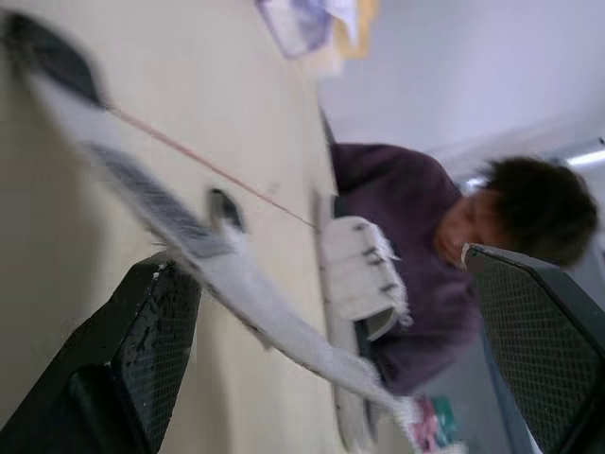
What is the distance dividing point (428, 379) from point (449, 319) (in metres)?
0.154

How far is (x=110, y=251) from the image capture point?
9.9 centimetres

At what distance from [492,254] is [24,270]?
0.348ft

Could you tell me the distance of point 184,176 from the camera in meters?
0.152

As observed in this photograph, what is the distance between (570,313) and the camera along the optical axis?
64 mm

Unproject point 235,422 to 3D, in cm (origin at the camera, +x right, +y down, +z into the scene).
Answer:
(-2.5, 7.4, 14.0)

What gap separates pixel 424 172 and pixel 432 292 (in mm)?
288

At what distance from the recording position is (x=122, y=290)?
0.228ft

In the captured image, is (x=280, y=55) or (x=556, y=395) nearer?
(x=556, y=395)

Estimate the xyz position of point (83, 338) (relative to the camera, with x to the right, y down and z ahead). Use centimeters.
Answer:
(-3.6, 1.8, 6.0)

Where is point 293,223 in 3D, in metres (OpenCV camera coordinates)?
(-0.008, -0.003, 0.309)

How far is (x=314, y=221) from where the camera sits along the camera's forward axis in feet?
1.297

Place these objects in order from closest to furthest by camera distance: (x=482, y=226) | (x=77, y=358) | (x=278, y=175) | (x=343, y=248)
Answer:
1. (x=77, y=358)
2. (x=278, y=175)
3. (x=343, y=248)
4. (x=482, y=226)

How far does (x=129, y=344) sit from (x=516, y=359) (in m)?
0.077

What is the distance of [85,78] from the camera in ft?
0.327

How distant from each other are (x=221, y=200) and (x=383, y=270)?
0.239 metres

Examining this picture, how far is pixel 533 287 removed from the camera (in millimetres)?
73

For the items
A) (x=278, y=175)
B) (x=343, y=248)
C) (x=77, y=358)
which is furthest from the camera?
(x=343, y=248)

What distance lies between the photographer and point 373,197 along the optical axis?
0.905m

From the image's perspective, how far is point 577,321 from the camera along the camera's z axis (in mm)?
62

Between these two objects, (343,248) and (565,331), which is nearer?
(565,331)

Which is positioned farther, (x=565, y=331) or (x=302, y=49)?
(x=302, y=49)

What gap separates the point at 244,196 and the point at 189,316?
128mm
